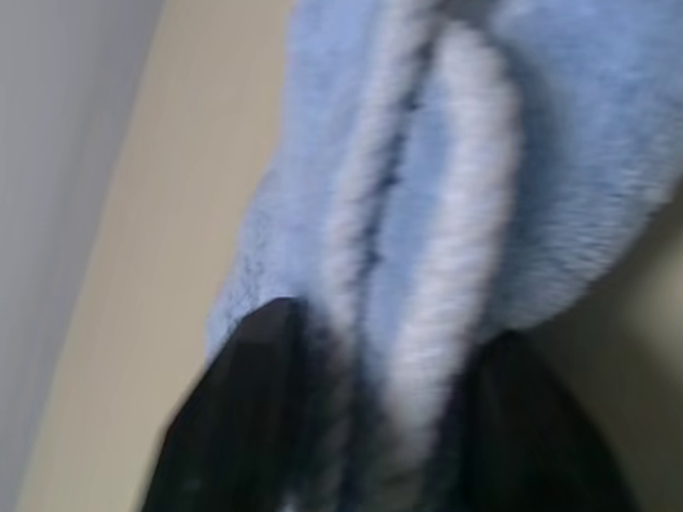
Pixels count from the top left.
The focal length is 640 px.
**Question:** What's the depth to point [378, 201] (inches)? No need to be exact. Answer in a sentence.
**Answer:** The estimated depth of point [378, 201] from the camera is 4 in.

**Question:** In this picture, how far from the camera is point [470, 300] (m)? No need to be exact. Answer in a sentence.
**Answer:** Relative to the camera, point [470, 300] sits at a depth of 0.10 m.

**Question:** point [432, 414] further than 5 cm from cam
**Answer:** yep

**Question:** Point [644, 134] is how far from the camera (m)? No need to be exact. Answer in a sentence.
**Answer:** In this image, the depth of point [644, 134] is roughly 0.10 m.

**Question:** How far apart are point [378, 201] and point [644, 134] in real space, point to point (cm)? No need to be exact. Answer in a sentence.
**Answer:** A straight line from point [378, 201] to point [644, 134] would be 4 cm long.

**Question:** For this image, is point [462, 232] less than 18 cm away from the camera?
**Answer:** yep

